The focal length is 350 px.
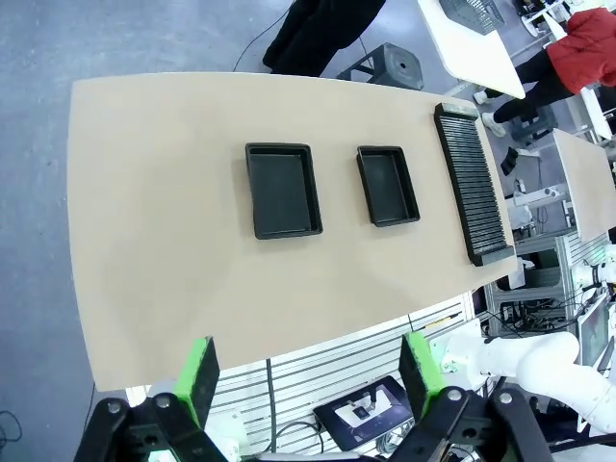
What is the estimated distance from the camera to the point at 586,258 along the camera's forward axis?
1665 mm

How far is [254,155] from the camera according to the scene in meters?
0.680

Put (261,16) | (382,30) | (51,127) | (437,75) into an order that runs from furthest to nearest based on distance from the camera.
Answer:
1. (437,75)
2. (382,30)
3. (261,16)
4. (51,127)

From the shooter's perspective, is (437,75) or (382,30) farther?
(437,75)

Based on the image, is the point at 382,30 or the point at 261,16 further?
the point at 382,30

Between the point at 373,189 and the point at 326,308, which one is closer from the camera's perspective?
the point at 326,308

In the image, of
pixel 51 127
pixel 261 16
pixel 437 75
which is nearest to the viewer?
pixel 51 127

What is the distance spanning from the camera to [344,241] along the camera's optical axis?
2.427 feet

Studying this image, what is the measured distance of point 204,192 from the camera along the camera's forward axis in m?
0.627

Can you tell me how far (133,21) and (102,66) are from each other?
33.7cm

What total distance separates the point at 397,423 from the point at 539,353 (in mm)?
388

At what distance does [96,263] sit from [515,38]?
4.980 m

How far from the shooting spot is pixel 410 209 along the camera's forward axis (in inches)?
32.15

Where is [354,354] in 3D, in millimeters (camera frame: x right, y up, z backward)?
(120, -307, -858)

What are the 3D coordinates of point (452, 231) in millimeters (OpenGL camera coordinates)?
(394, 12, -892)

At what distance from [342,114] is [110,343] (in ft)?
2.288

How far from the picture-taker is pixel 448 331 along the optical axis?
1002mm

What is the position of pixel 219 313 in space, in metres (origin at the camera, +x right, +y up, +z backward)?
(-0.160, -0.140, -0.604)

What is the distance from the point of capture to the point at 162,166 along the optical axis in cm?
59.9

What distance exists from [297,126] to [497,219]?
0.672 m

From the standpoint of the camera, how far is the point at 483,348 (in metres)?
0.869

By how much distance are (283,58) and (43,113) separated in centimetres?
120.2

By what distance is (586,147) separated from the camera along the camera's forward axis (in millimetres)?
1630
